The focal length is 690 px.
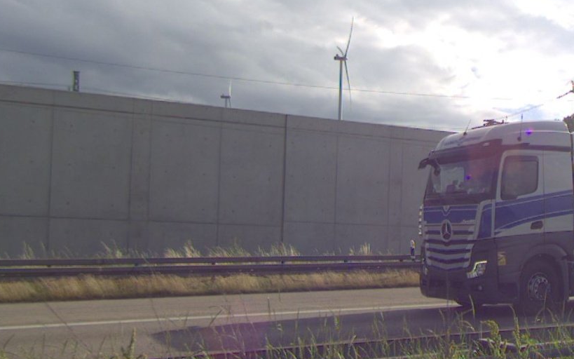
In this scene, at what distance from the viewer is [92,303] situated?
1430 cm

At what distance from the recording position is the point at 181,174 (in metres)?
24.9

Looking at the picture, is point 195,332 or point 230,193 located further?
point 230,193

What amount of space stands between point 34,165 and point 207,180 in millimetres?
5436

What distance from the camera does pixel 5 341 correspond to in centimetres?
974

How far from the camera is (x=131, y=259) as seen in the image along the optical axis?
19.6m

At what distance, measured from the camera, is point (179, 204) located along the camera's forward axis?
2488 centimetres

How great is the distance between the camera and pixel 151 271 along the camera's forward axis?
18084 millimetres

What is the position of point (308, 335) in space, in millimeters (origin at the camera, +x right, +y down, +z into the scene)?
(317, 2121, 9753)

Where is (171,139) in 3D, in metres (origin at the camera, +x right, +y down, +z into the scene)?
(-3.86, -1.31, 24.88)

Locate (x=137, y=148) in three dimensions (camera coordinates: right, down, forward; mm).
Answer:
(-4878, -974, 24442)

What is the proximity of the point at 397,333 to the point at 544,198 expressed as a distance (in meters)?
4.88

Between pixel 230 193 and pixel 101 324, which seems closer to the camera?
pixel 101 324

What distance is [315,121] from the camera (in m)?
27.0

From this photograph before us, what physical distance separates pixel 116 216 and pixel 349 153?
8.98 metres

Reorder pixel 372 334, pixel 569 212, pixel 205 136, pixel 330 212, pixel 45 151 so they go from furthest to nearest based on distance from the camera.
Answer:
1. pixel 330 212
2. pixel 205 136
3. pixel 45 151
4. pixel 569 212
5. pixel 372 334

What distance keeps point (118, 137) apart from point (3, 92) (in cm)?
350

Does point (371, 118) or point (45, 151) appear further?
point (371, 118)

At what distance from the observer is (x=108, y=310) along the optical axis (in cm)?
1334

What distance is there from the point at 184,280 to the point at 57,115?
8229mm

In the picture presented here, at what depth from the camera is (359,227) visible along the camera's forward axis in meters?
27.4

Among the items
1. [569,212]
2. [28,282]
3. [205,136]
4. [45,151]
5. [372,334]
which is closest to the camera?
[372,334]

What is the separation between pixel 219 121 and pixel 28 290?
33.8 feet
